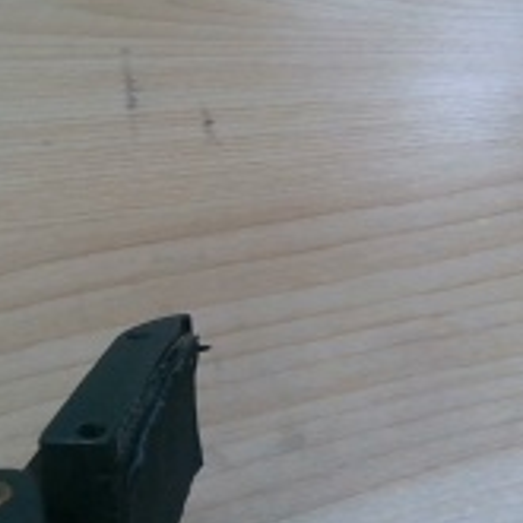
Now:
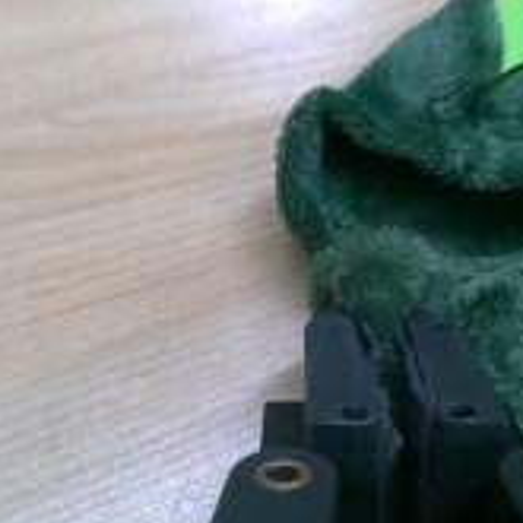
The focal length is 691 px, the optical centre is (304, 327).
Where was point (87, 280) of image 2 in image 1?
out of view
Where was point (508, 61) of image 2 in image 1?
out of view
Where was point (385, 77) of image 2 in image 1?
out of view
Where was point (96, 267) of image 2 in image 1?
out of view
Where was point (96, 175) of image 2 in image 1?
out of view
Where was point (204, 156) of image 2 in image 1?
out of view
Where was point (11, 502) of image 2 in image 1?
out of view
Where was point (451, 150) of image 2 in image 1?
out of view
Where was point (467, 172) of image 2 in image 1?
out of view
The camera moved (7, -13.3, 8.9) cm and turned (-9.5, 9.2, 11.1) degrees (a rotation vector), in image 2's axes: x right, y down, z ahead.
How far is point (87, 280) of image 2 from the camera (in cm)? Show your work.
In image 1: out of view, so can't triangulate
Estimated depth ≈ 13.6 cm
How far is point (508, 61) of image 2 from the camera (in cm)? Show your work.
In image 1: out of view, so can't triangulate
Estimated depth ≈ 14.4 cm
